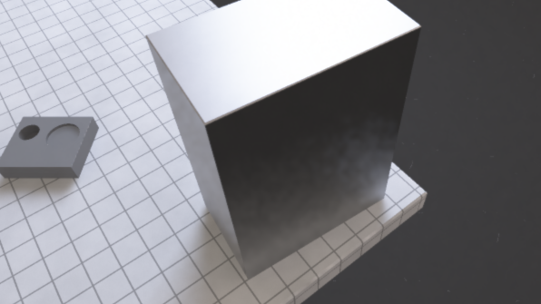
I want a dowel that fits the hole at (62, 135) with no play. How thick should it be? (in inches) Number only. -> 1.3
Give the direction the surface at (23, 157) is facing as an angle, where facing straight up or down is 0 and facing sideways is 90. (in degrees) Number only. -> 0
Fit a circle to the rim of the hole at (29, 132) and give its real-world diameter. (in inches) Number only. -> 0.8
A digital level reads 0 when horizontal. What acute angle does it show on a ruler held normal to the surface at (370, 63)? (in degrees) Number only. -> 0
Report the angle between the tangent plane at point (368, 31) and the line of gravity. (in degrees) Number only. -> 90
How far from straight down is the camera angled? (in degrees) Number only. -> 38
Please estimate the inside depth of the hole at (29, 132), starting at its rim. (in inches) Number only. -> 0.5
